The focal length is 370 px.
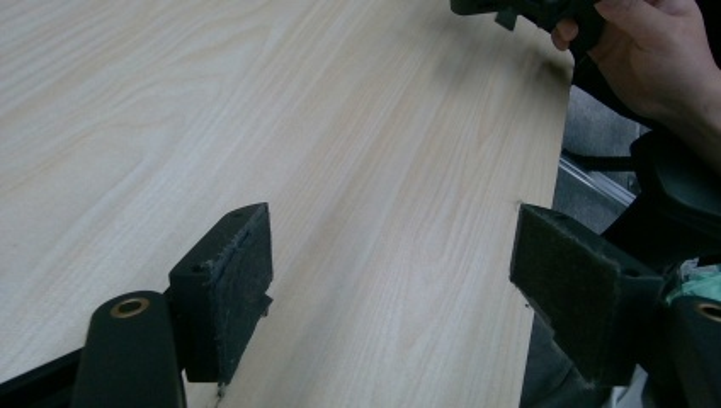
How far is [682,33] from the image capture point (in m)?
0.257

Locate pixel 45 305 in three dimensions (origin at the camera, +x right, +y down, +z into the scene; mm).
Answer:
(-123, 40, 144)

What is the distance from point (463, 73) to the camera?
0.304 meters

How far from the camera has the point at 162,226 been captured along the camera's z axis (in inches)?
6.74

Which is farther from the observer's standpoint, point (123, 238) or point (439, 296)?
point (439, 296)

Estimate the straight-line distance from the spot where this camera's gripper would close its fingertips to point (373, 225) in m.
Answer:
0.098

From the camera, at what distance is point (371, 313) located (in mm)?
186

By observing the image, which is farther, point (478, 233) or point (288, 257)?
point (478, 233)

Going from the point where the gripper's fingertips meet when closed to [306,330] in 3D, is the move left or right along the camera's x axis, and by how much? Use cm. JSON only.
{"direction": "left", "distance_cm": 3.5}

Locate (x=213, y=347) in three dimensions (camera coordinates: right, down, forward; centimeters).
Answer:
(-2.7, 2.7, 6.9)

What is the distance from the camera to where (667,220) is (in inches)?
13.17

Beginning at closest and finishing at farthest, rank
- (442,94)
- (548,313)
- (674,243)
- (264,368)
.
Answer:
(548,313) < (264,368) < (442,94) < (674,243)

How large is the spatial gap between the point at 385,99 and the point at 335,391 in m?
0.187

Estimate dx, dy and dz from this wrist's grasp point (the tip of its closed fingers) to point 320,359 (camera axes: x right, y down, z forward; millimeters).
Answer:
(-28, 65, 56)

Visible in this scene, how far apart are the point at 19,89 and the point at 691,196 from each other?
46.4 centimetres

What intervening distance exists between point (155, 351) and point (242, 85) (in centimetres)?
19.8

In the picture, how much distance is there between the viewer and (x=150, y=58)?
0.211 meters

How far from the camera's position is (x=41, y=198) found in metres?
0.160

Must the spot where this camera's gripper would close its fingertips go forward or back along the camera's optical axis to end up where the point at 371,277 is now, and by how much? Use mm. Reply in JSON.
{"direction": "forward", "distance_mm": 82}

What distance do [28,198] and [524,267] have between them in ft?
0.648

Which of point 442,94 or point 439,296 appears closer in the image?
point 439,296

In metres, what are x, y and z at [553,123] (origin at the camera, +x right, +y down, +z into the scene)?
(0.168, -0.069, 0.316)

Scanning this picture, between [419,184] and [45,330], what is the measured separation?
0.639ft

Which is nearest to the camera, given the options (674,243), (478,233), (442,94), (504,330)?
(504,330)

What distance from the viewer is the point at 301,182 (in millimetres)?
207

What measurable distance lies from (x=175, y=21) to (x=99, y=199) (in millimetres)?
129

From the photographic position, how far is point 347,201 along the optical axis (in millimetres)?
211
